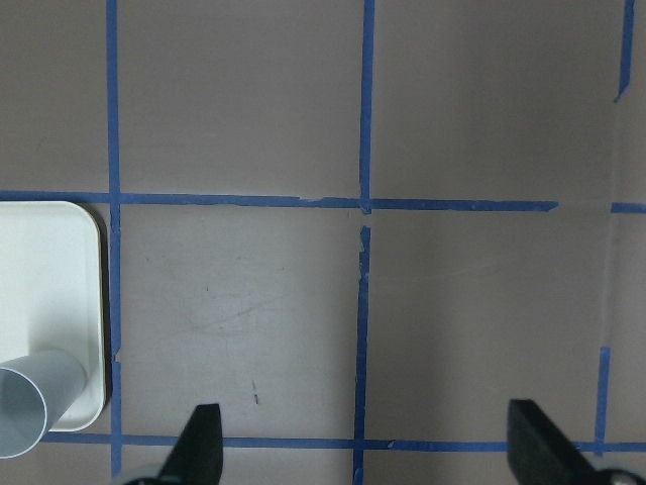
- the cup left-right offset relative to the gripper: 0.249m to the left.
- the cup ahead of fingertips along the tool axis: 0.216m.
